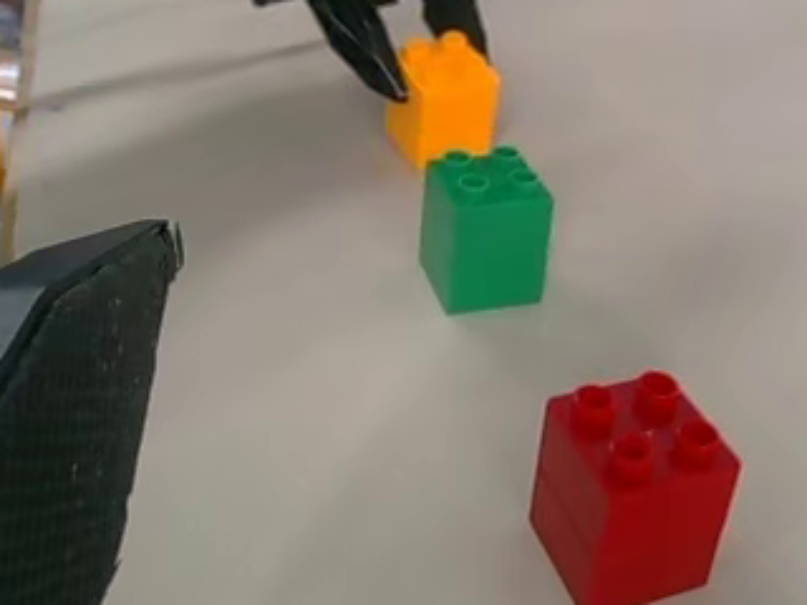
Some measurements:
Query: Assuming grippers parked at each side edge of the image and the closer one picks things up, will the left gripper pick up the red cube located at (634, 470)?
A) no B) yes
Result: A
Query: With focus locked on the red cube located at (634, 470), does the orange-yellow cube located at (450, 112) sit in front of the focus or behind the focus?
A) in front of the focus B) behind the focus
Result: B
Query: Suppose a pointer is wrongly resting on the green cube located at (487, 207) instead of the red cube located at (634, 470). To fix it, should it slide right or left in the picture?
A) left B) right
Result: B
